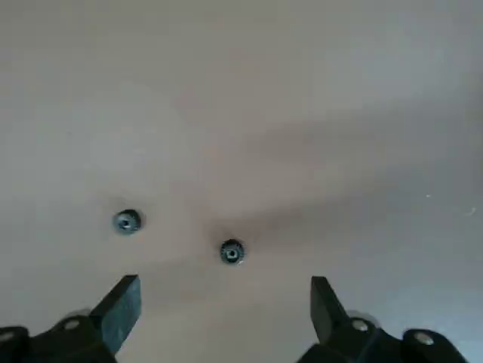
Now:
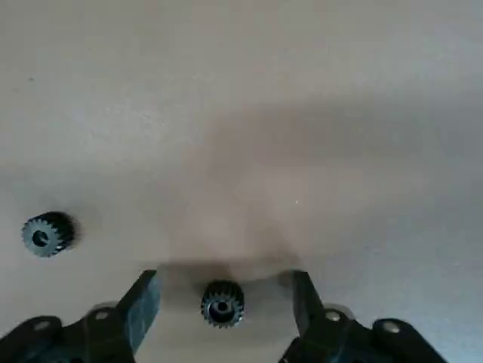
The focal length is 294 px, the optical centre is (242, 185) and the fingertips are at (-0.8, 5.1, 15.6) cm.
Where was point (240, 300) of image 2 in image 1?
[242, 248]
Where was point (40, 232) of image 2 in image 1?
[124, 221]
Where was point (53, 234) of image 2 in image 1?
[131, 221]
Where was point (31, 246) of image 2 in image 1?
[119, 229]
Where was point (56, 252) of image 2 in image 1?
[133, 232]
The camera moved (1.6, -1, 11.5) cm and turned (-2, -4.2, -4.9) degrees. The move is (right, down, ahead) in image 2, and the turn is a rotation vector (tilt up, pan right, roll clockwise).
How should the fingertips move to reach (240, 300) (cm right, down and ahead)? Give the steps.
Same point in image 1: (242, 248)
Lens distortion: small
Corrected for the turn = (242, 248) rotated by (2, 4.2, 4.9) degrees = (259, 238)
Disparity in y = 238 - 300 = -62 px
Pixels from centre = 238 - 185 = 53 px
Depth = (focal length × move down - pixels from centre × move ahead) / disparity = (294 × (-1) - 53 × 11.5) / (-62) = (-294 - 609.5) / (-62) = -903.5 / (-62) = 14.6 cm
Right of the camera = (x - centre x) × depth / focal length = (240 - 242) × 14.6 / 294 = -0.1 cm
Down from the camera = (y - centre y) × depth / focal length = (300 - 185) × 14.6 / 294 = 5.7 cm
Offset = (right, down, depth) - fingertips = (-0.1, 5.7, 14.6) - (-0.8, 5.1, 15.6) = (0.7, 0.6, -1.0) cm
If I closed now, would that point be between the fingertips? yes
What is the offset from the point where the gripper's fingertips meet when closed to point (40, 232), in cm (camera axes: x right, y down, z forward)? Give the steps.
Same point in image 1: (124, 221)
Lens distortion: small
Corrected for the turn = (124, 221) rotated by (2, 4.2, 4.9) degrees = (147, 201)
Disparity in x = 147 - 40 = 107 px
Pixels from centre = 147 - 242 = -95 px
Depth = (focal length × move right - pixels from centre × move ahead) / disparity = (294 × 1.6 - (-95) × 11.5) / 107 = (470.4 - (-1092.5)) / 107 = 1562.9 / 107 = 14.6 cm
Right of the camera ≈ -10.2 cm
Down from the camera ≈ 2.4 cm
Offset = (right, down, depth) - fingertips = (-10.2, 2.4, 14.6) - (-0.8, 5.1, 15.6) = (-9.4, -2.7, -1.0) cm
If I closed now, would that point be between the fingertips? no
